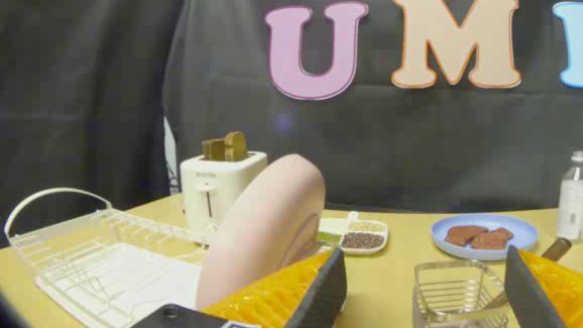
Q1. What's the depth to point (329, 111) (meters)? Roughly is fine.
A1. 0.92 m.

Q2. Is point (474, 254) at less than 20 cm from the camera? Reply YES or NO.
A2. NO.

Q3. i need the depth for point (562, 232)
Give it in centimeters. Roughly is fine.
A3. 45 cm.

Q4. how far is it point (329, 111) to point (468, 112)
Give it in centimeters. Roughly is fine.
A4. 40 cm.

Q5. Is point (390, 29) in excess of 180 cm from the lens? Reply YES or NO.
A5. NO.

